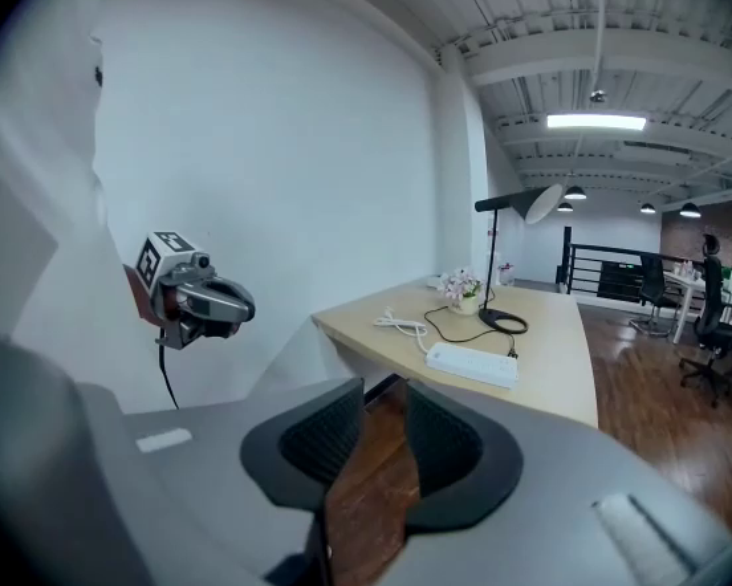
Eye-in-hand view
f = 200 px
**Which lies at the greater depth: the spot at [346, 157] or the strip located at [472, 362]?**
The spot at [346, 157] is further.

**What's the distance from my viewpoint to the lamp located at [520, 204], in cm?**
Depth: 47.2 cm.

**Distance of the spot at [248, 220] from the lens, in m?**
Maybe 0.665 m.

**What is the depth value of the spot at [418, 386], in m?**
0.092 m.

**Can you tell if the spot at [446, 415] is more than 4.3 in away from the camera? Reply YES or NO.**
NO

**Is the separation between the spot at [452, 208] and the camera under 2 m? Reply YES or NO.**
YES

